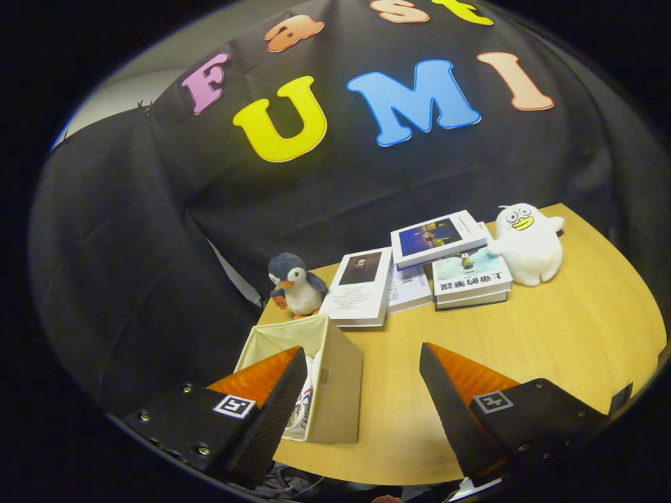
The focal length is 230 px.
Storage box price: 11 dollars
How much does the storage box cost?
11 dollars
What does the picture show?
A two-fingered gripper reaches over a wooden table holding books, two plush toys and an open box, with colorful letters on a black cloth behind.
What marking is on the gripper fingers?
Each has a square black-and-white marker.
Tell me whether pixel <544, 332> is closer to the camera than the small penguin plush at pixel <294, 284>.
Yes
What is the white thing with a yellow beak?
It is a plush toy bird.
